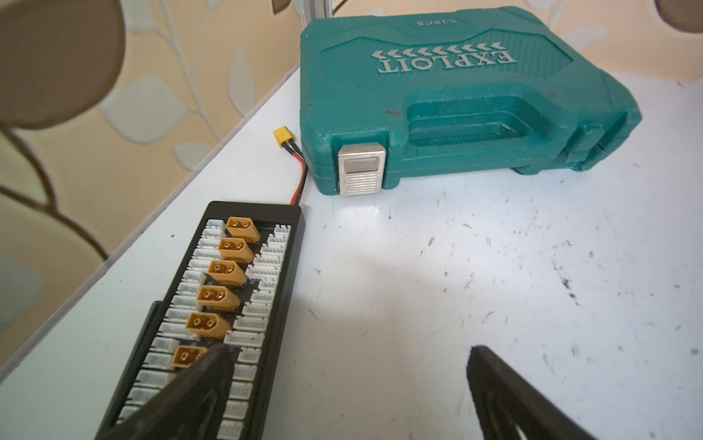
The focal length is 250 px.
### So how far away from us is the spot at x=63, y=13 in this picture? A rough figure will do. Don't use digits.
sixteen centimetres

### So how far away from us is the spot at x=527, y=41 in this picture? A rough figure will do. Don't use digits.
twenty-two centimetres

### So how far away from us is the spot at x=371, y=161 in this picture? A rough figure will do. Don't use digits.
sixteen centimetres

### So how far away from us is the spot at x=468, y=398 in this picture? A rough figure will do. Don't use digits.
thirteen centimetres

